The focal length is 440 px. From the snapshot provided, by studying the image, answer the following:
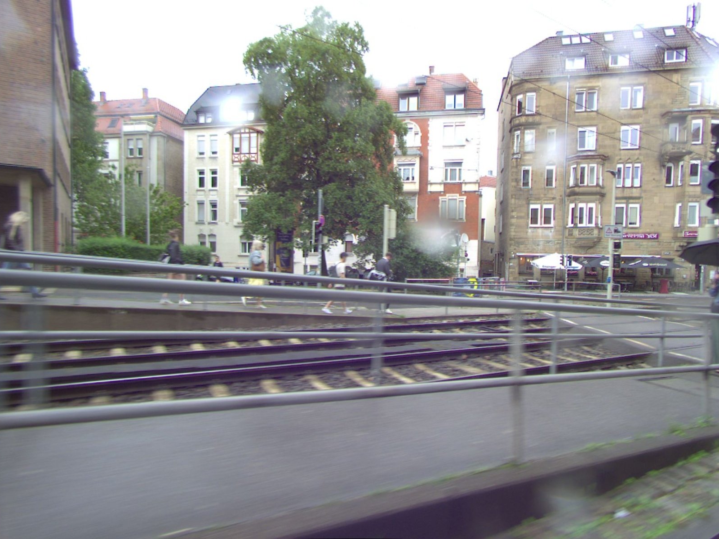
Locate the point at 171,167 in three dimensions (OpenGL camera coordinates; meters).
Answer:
(-22.23, 11.64, -52.33)

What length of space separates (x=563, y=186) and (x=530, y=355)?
3775 cm

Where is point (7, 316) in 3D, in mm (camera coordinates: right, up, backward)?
(-6259, -803, -7812)

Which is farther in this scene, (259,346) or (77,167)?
(77,167)

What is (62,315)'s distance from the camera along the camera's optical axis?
8.23 m

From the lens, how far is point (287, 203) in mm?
22861

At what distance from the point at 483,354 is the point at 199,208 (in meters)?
46.5

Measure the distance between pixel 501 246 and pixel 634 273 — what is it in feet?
40.9

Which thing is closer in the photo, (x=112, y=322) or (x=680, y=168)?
(x=112, y=322)

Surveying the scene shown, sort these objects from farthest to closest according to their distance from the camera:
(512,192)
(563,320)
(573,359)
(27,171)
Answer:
(512,192) > (27,171) > (563,320) > (573,359)

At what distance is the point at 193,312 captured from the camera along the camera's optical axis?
9.43 metres

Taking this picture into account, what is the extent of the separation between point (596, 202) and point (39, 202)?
137 ft

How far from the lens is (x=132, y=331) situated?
8752 mm

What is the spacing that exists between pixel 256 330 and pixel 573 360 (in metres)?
5.96

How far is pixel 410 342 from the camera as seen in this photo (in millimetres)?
8727

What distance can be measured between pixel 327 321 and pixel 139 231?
82.2 ft

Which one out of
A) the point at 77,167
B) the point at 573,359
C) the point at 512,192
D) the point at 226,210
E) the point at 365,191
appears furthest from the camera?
the point at 226,210

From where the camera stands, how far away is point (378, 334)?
3.75 metres

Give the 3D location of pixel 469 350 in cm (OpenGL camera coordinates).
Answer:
(201, -143, -814)

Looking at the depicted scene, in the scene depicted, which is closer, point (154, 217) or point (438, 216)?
point (154, 217)

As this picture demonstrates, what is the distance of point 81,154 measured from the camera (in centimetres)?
3888

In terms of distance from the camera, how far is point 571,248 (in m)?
41.4

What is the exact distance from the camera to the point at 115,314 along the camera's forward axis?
8686 mm
